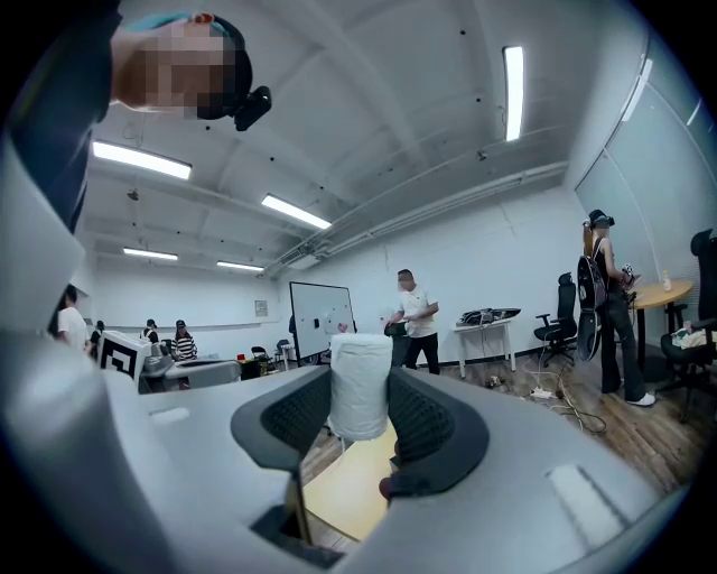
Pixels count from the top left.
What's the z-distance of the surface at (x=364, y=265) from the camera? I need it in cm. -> 369.6
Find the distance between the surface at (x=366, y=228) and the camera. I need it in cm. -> 363.9
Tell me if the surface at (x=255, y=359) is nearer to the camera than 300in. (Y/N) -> Y
